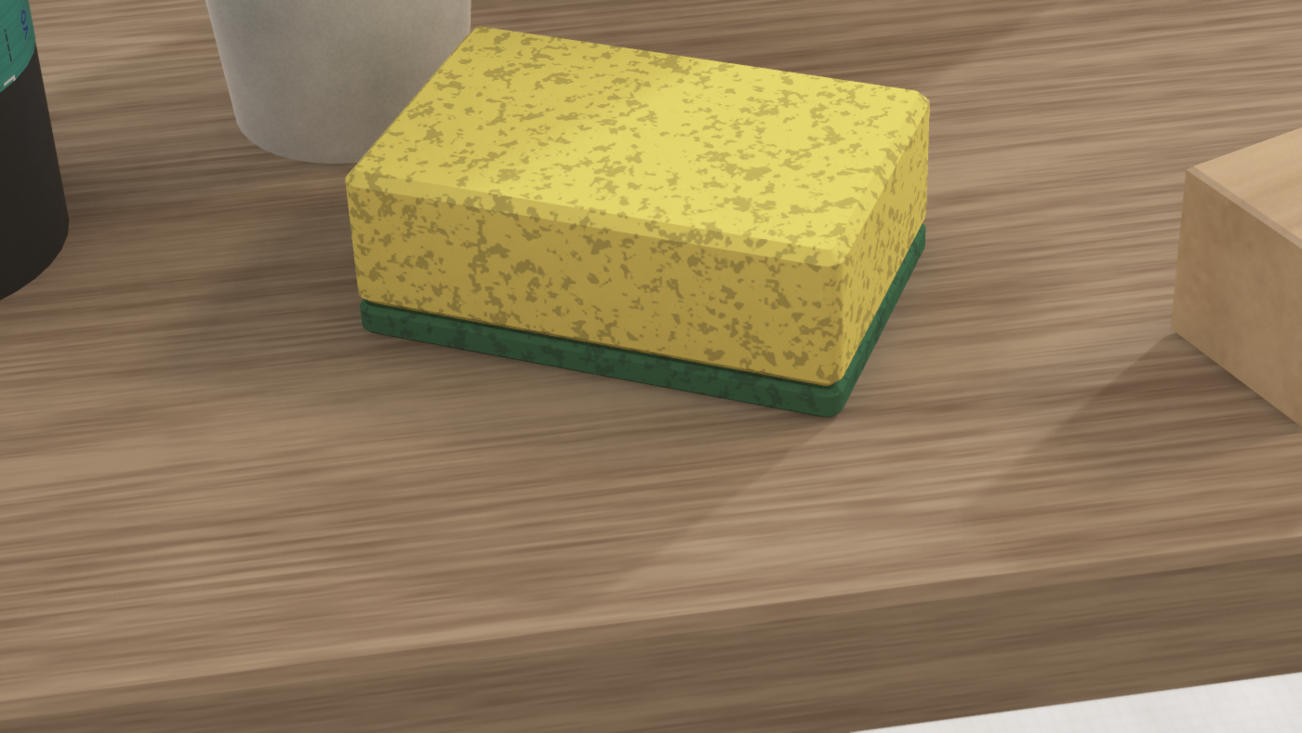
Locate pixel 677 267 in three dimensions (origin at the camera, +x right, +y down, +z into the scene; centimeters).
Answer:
(0.4, -1.7, 45.1)

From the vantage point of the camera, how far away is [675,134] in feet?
1.551

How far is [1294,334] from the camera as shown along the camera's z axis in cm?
44.5

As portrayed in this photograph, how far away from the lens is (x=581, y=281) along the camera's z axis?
0.460 m

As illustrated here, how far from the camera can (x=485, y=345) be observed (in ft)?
1.561

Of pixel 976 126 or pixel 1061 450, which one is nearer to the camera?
pixel 1061 450

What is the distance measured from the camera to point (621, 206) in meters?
0.454

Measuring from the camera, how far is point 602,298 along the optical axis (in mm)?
460

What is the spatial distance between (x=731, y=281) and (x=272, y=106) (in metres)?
0.125

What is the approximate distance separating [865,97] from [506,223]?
2.82 inches

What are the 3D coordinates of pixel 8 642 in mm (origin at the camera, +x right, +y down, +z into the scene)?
(-101, 43, 419)

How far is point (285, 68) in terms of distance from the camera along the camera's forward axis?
20.50 inches

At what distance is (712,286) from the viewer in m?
0.451

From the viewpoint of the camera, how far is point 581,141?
472 mm

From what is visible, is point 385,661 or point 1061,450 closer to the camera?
point 385,661

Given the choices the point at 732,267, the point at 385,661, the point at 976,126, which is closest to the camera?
the point at 385,661

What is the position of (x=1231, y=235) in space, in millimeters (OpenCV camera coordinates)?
(98, -22, 452)

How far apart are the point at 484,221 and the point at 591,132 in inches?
1.12

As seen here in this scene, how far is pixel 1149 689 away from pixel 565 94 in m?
0.149

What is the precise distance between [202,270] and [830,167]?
124 mm

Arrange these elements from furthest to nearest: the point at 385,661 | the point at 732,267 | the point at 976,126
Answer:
the point at 976,126 → the point at 732,267 → the point at 385,661

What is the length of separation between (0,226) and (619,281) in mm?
120
